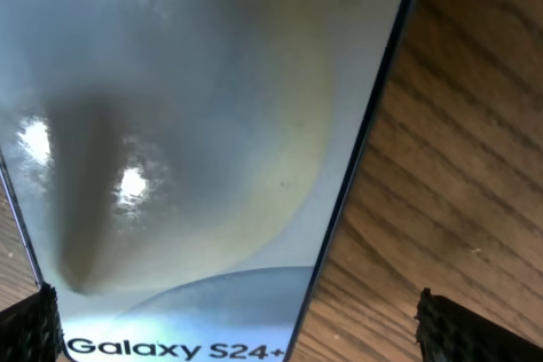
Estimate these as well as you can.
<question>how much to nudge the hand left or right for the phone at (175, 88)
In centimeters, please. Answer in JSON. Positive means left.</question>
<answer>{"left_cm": 1.0}</answer>
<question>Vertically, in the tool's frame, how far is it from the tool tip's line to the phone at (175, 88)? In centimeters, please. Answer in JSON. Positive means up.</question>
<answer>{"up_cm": 5.8}</answer>
